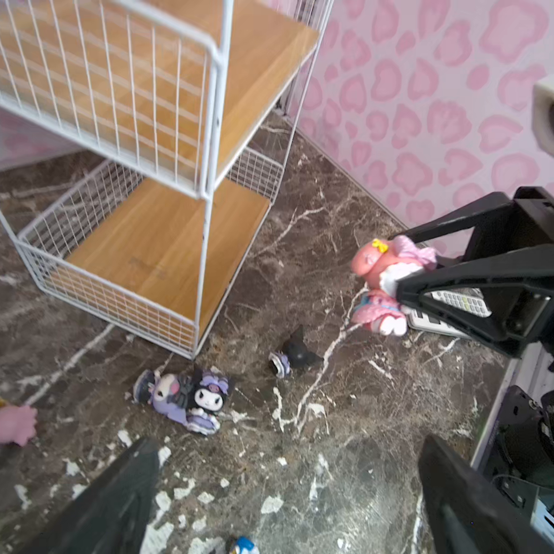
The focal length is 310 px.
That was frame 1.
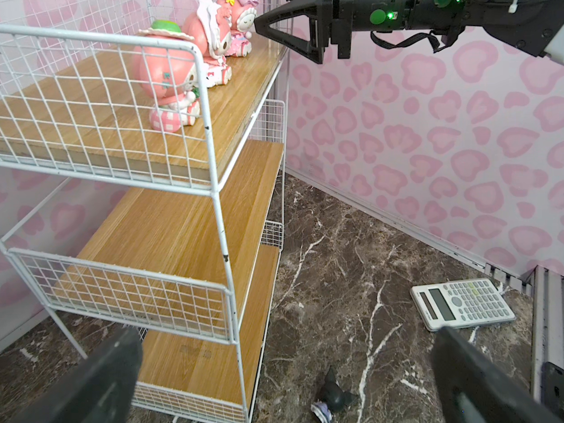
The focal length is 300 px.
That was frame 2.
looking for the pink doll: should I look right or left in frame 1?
Right

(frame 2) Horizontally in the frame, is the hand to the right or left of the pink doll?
Right

